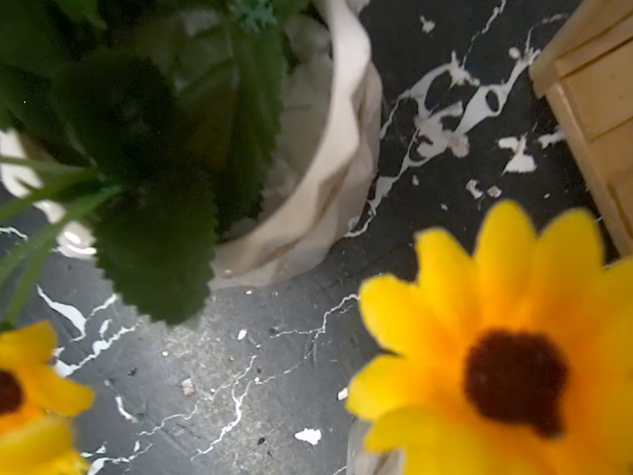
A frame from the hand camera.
Assess if the spot at pixel [147, 175] is at a larger distance from the camera than the spot at pixel [297, 449]. Yes or no? no
How much farther from the viewer is the spot at pixel [426, 18] than the spot at pixel [127, 273]? No need to be exact. Tell me briefly. By about 83 mm.
The spot at pixel [175, 214]: more than 300 mm from the lens or not? Yes or no? no
How far into the scene is the spot at pixel [401, 202], counting from the camera? No need to be exact. Tell me briefly. Somewhere near 186 mm.
Does the spot at pixel [343, 273] lie beyond 300 mm of the camera? Yes or no? no
The spot at pixel [343, 273] is how far from the spot at pixel [127, 273]? No need to be exact. Tell me briefly. 96 mm or so.
